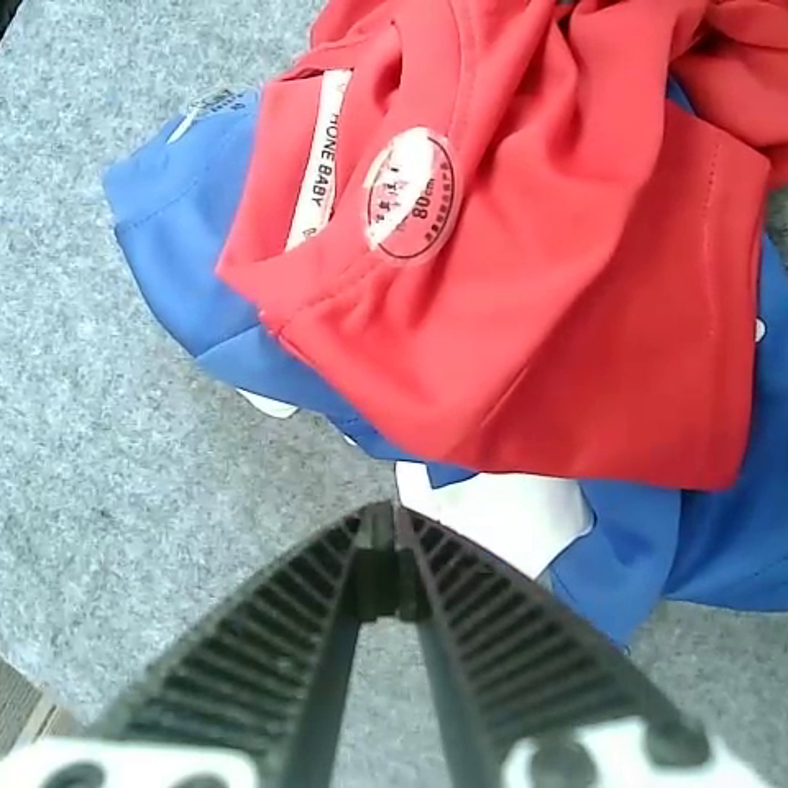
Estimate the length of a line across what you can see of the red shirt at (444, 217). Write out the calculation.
True span ≈ 15.1 cm
Edges: (244, 200), (757, 245)
Span in pixels = √((757 - 244)² + (245 - 200)²) = 515 px
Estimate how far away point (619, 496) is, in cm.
22.5
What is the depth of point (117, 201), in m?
0.256
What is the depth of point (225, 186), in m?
0.239
